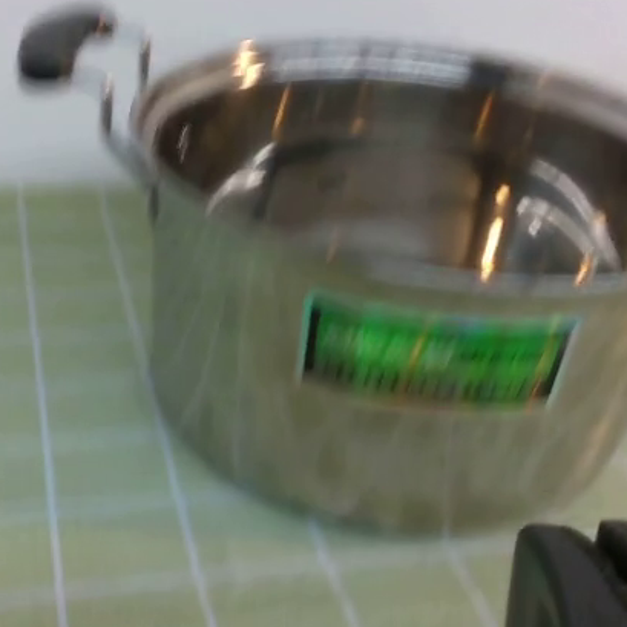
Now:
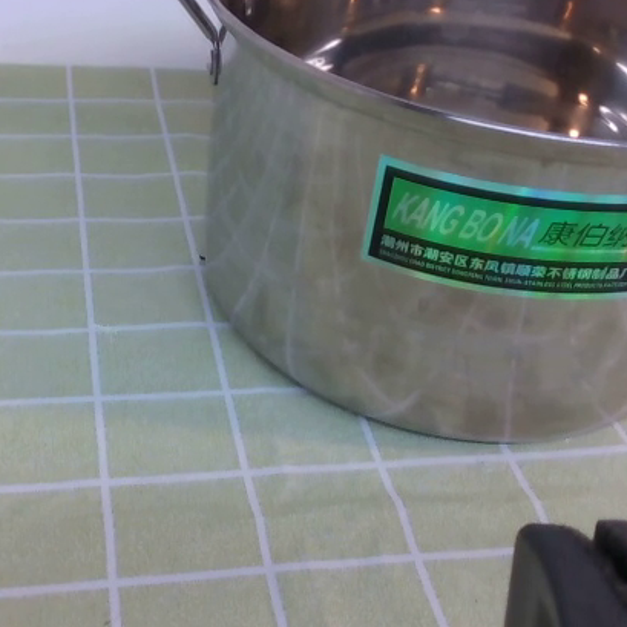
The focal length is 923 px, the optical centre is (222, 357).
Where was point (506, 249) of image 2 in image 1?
[427, 369]
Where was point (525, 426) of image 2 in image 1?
[461, 528]
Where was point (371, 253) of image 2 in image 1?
[305, 375]
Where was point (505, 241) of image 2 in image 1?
[425, 363]
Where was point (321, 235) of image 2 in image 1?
[258, 358]
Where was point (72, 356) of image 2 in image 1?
[26, 475]
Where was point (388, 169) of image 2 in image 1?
[314, 303]
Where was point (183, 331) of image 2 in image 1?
[134, 444]
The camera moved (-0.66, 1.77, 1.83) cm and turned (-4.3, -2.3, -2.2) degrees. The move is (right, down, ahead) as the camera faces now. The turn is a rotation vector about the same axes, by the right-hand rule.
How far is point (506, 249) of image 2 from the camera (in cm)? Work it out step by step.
In image 1: (427, 369)
Lens distortion: small
Corrected for the turn = (427, 369) rotated by (4.3, 2.3, 2.2) degrees = (467, 308)
Shift in y = 308 − 249 = 59 px
Pixels from centre = 308 − 357 = -49 px
Depth = (focal length × move down − pixels from centre × move ahead) ÷ shift = (923 × 1.77 − (-49) × 1.83) ÷ 59 = (1633.71 − (-89.67)) ÷ 59 = 1723.38 ÷ 59 = 29.2 cm
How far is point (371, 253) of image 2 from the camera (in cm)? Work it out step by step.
In image 1: (305, 375)
Lens distortion: small
Corrected for the turn = (305, 375) rotated by (4.3, 2.3, 2.2) degrees = (343, 310)
Shift in y = 310 − 253 = 57 px
Pixels from centre = 310 − 357 = -47 px
Depth = (focal length × move down − pixels from centre × move ahead) ÷ shift = (923 × 1.77 − (-47) × 1.83) ÷ 57 = (1633.71 − (-86.01)) ÷ 57 = 1719.72 ÷ 57 = 30.2 cm
